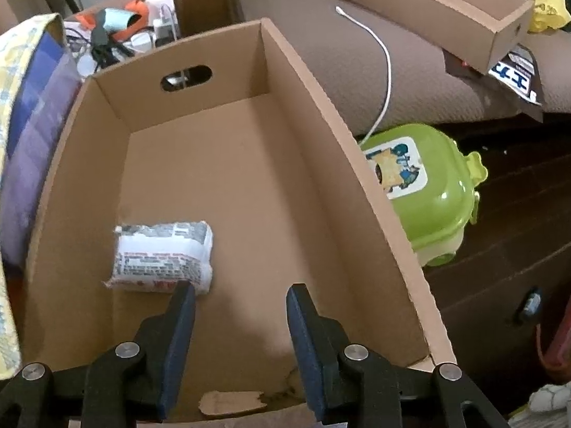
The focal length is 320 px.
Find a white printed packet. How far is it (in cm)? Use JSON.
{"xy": [153, 257], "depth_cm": 26.0}
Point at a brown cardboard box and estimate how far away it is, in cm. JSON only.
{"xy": [14, 0], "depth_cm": 54.7}
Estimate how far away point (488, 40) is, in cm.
31.4
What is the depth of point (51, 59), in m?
0.29
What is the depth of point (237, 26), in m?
0.34
